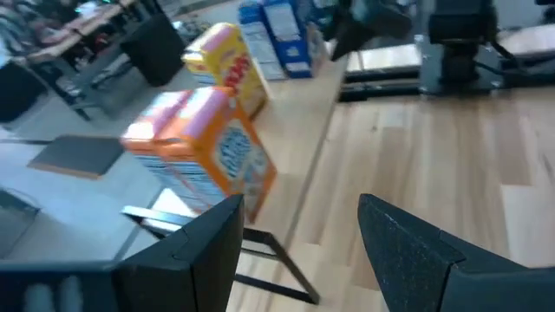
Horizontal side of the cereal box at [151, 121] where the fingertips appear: right
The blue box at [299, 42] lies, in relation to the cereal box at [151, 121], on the right side of it in the image.
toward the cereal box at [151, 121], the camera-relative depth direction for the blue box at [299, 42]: closer
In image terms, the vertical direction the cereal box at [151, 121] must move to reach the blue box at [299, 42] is up.
